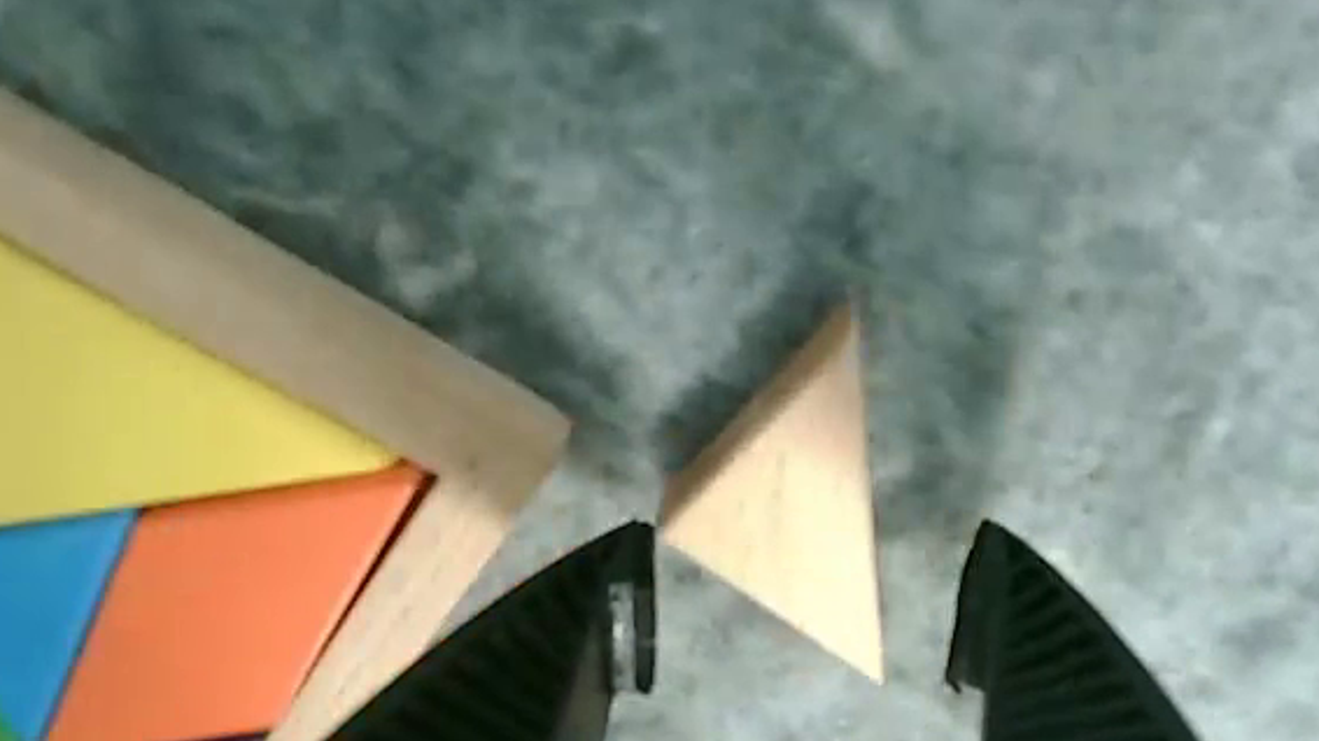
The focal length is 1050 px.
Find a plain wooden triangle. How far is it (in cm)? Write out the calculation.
Location: (784, 485)
Edge pixels: (665, 506), (870, 491)
Size in pixels = sqrt((870 - 665)^2 + (506 - 491)^2) = 206 px
Physical size ≈ 2.4 cm
Distance = focal length * physical size / size in pixels = 1050 * 2.4 / 206 = 12.2 cm
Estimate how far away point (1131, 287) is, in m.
0.111
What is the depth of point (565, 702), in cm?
9.6
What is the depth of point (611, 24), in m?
0.101
